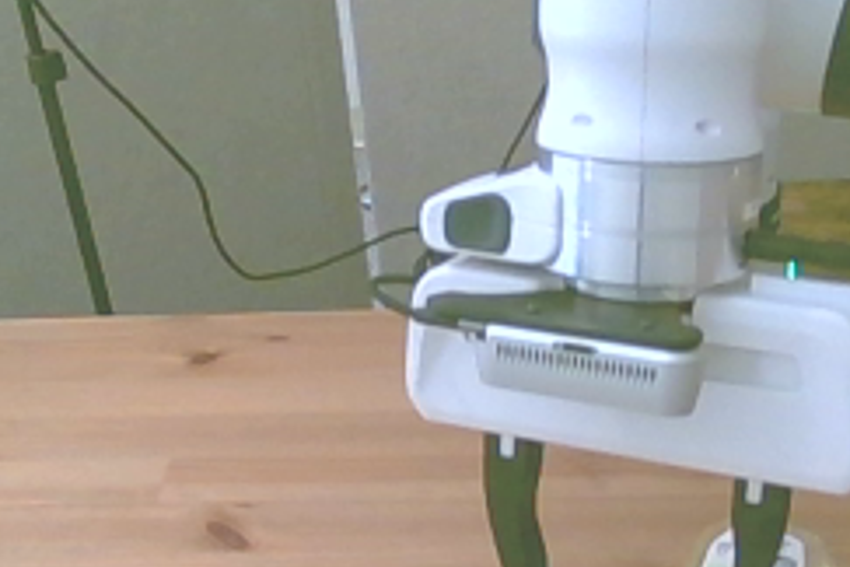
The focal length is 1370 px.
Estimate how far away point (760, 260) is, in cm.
52.7
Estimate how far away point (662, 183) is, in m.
0.50
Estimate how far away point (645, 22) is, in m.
0.48
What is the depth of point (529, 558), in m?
0.61
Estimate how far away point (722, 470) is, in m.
0.55
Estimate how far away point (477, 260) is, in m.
0.55
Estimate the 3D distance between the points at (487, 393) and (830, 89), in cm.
18.9
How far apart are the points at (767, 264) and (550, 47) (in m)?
0.12
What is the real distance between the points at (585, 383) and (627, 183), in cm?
9.4
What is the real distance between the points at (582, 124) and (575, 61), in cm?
2.2
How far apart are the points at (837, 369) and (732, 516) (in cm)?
8.0
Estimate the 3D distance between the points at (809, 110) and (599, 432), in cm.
16.6
